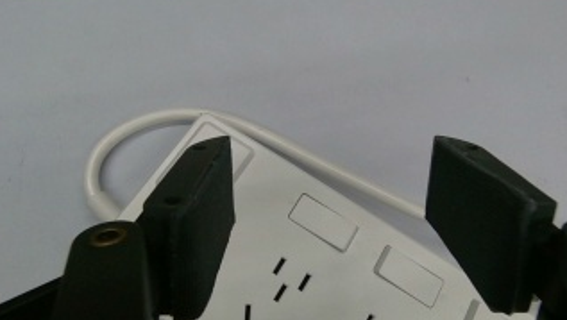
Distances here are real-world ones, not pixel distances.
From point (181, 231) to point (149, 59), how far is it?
0.176 metres

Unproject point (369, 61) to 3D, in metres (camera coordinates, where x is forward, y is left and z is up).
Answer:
(0.233, -0.052, 0.059)

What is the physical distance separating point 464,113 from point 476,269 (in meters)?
0.157

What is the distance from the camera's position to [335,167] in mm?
194

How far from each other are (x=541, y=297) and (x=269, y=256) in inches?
4.32

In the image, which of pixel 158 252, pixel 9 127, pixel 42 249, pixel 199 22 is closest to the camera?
pixel 158 252

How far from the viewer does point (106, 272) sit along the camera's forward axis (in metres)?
0.064

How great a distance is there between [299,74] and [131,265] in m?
0.178

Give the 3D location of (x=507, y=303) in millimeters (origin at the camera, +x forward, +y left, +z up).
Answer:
(79, -48, -30)

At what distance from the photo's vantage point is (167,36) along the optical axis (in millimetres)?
232

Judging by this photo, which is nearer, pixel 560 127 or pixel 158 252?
pixel 158 252

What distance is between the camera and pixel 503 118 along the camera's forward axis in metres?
0.223

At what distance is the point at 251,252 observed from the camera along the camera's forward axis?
167 mm

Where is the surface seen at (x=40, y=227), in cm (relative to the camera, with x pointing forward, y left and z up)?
(19.0, 11.5, -3.2)

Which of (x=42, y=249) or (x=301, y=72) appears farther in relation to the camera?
(x=301, y=72)

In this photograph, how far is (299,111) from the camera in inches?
8.61

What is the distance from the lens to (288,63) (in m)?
0.230

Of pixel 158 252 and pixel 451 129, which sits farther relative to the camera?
pixel 451 129

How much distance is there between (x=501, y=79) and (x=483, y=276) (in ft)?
0.617

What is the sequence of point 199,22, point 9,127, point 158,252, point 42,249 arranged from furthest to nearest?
point 199,22 > point 9,127 > point 42,249 > point 158,252

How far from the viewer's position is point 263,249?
0.168 m

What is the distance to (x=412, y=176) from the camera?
8.19 inches

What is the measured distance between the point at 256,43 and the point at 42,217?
0.476 ft
